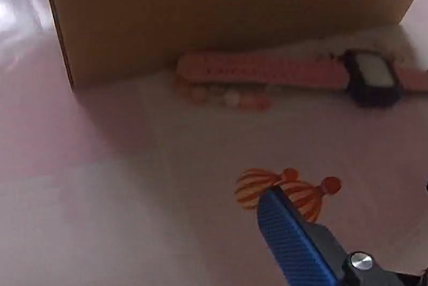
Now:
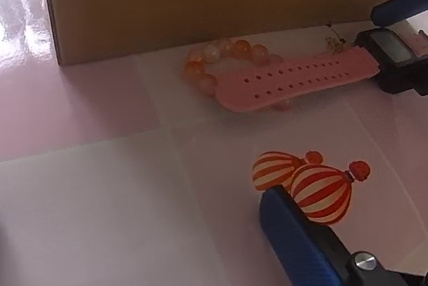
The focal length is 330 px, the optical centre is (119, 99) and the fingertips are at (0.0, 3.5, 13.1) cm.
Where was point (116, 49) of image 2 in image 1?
[121, 72]
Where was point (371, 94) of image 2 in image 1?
[349, 114]
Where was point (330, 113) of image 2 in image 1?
[310, 131]
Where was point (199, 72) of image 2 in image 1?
[195, 94]
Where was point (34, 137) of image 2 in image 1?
[52, 157]
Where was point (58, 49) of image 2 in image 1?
[69, 72]
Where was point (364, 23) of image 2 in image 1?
[355, 36]
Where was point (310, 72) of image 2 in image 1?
[296, 92]
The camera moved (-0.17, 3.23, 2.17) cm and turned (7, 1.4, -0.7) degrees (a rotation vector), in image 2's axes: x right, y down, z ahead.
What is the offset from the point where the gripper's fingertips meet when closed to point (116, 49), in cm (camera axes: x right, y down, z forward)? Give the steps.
Match in image 1: (121, 72)
Lens distortion: small
With the camera's turn undone = (121, 72) rotated by (-7, -1.4, 0.7) degrees = (113, 112)
Shift in y = 112 - 49 = 63 px
Pixels from centre = 112 - 99 = 13 px
Depth = (focal length · move down - pixels from centre · move ahead) / shift = (330 · 3.23 - 13 · 2.17) / 63 = (1065.9 - 28.21) / 63 = 1037.69 / 63 = 16.5 cm
Right of the camera = (x - centre x) · depth / focal length = (116 - 119) · 16.5 / 330 = -0.1 cm
Down from the camera = (y - centre y) · depth / focal length = (49 - 99) · 16.5 / 330 = -2.5 cm
From the fingertips = (right, down, depth) - fingertips = (-0.1, -2.5, 16.5) - (0.0, 3.5, 13.1) = (-0.1, -6.0, 3.4) cm
Would the fingertips close on that exact spot? no
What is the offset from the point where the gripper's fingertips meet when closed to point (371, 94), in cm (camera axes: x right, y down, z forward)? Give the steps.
Match in image 1: (349, 114)
Lens distortion: too large to triangulate
Depth ≈ 15.0 cm
Right of the camera ≈ 14.5 cm
Down from the camera ≈ -0.3 cm
From the fingertips = (right, down, depth) - fingertips = (14.5, -0.3, 15.0) - (0.0, 3.5, 13.1) = (14.5, -3.8, 1.9) cm
Would the fingertips close on that exact spot? no
